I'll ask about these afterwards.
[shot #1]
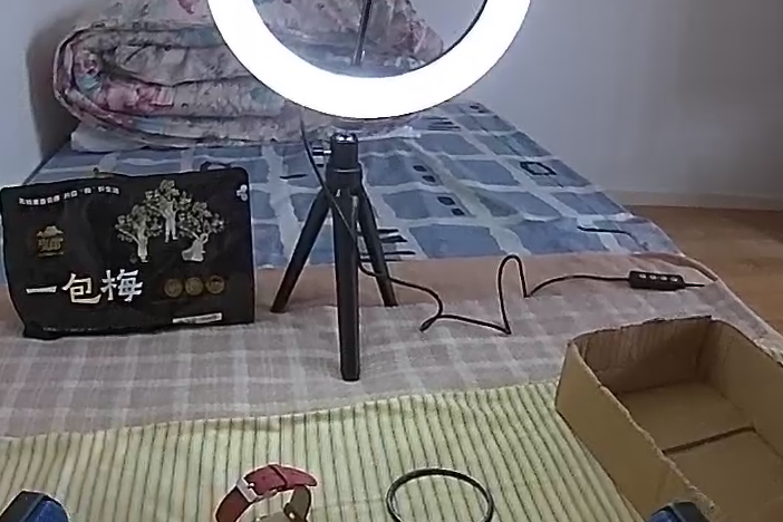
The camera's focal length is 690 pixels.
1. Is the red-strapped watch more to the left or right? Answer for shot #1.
left
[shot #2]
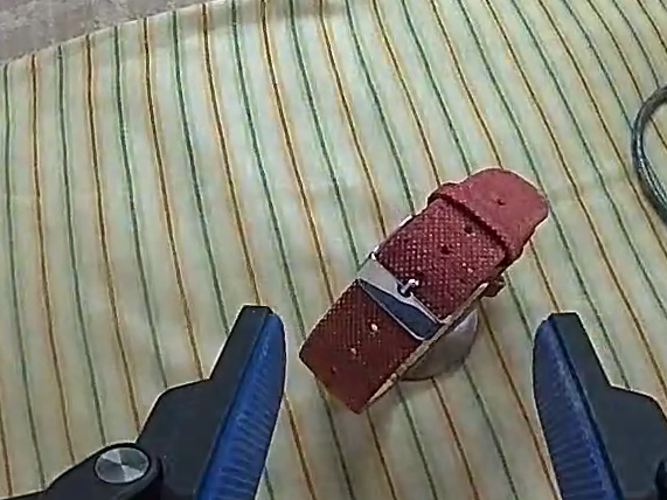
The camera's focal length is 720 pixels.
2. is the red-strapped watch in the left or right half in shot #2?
right
